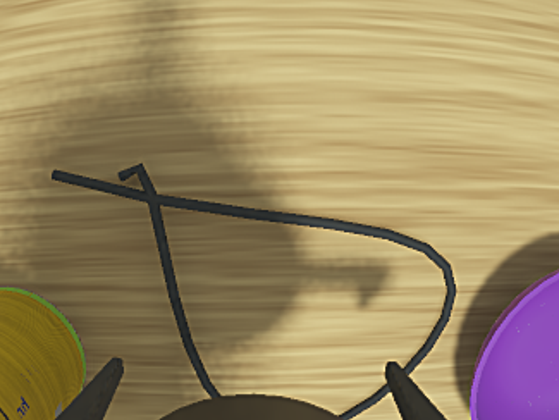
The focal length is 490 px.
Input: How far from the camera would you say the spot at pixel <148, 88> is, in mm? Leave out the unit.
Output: 199
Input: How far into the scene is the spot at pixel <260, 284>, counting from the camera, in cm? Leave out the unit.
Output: 21.9
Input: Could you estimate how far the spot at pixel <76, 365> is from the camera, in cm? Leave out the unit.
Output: 20.6
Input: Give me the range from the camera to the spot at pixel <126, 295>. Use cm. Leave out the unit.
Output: 21.7
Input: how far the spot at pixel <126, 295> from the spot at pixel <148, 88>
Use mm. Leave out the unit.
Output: 94
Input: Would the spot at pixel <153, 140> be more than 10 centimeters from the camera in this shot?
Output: Yes
